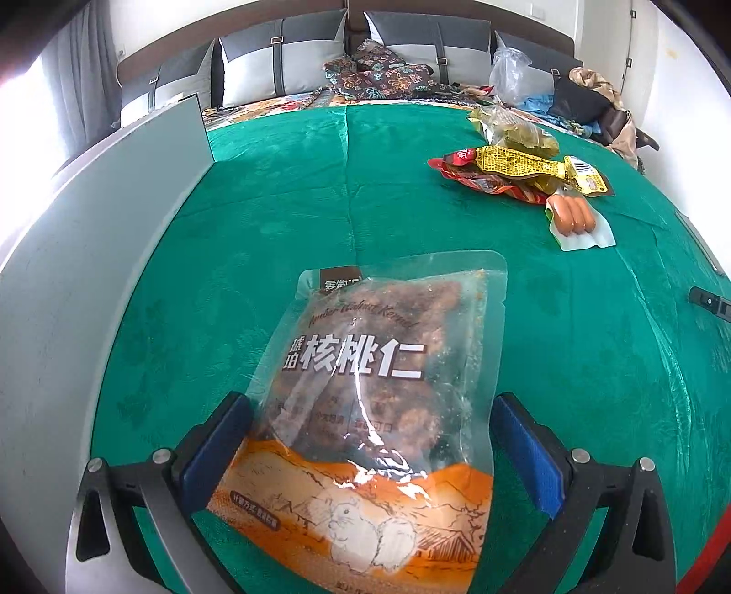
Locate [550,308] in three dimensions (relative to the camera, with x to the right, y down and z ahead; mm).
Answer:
(108, -3, 142)

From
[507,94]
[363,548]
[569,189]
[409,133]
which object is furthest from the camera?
[507,94]

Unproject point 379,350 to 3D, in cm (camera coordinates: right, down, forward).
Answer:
(0.4, 1.3, 9.9)

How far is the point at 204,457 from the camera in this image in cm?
6.6

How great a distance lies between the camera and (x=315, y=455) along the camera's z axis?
0.084 metres

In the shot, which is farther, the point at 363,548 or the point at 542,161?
the point at 542,161

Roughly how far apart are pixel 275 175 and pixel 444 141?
20.6 centimetres

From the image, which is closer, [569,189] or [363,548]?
[363,548]

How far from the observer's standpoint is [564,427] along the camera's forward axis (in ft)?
0.332

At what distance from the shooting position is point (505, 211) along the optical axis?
0.657ft

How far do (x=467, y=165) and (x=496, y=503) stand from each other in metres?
0.257

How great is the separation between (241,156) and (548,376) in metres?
0.368

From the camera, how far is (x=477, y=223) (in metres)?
0.188

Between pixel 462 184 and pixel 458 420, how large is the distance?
21.2 centimetres

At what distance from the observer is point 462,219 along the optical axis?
190 mm

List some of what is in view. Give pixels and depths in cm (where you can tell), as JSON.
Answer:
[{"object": "grey panel", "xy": [92, 256]}, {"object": "sausage pack", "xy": [574, 217], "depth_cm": 17.6}, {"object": "yellow packet", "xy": [521, 167], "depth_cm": 20.1}, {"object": "red packet", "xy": [475, 181], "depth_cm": 20.8}]

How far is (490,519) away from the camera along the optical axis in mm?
82

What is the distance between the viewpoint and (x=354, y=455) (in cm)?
8.0
